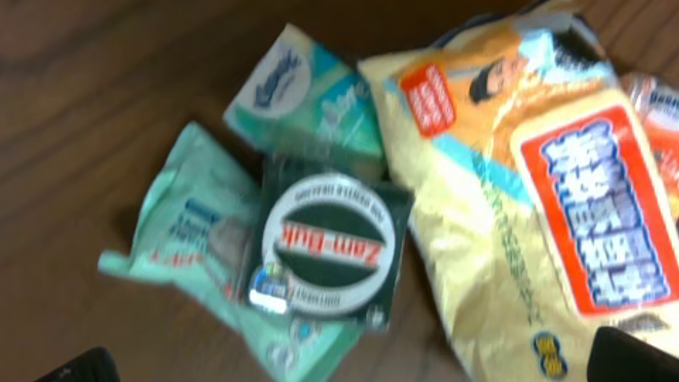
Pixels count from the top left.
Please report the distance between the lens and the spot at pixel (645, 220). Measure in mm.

around 189 mm

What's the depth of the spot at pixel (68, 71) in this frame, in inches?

around 9.0 in

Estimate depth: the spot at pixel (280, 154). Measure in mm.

around 189 mm

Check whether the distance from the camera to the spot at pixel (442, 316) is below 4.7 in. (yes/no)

no

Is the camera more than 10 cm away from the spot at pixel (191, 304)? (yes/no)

yes

